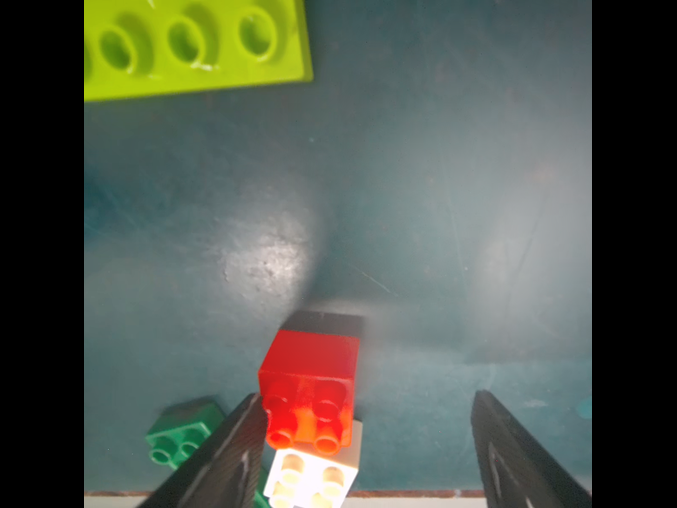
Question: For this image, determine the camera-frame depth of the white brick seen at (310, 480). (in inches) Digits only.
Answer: 4.3

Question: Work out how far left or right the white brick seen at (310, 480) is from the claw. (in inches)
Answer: 0.8 to the left

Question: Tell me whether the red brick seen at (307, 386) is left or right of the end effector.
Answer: left

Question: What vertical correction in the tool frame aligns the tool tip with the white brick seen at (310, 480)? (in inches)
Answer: 1.4 down

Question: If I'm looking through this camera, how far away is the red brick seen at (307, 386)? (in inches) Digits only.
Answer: 3.7

